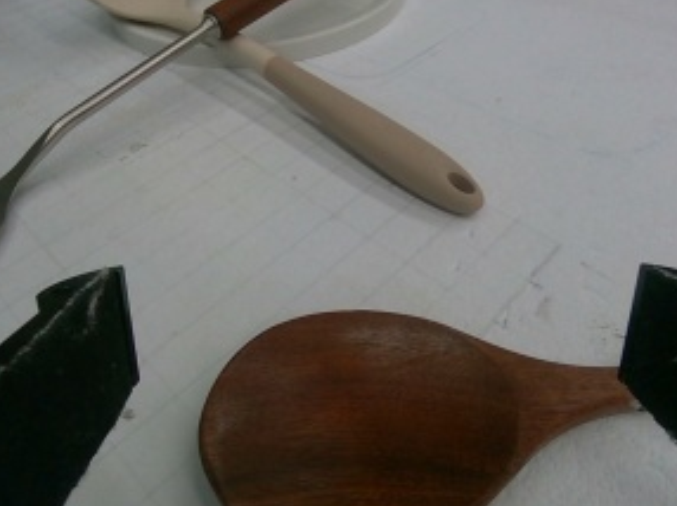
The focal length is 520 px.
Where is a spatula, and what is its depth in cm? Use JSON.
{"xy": [408, 159], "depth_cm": 21.7}
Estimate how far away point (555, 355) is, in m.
0.171
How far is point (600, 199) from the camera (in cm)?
21.7
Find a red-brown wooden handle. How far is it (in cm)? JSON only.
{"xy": [240, 10], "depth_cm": 26.5}
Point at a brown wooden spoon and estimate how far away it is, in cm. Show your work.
Location: (375, 422)
Endpoints: (200, 429), (566, 429)
Apparent size = 566 - 200 = 366 px
Real size ≈ 10.2 cm
Distance from the camera = focal length · real size / apparent size = 520 · 10.2 / 366 = 14.5 cm
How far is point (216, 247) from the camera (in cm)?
21.0
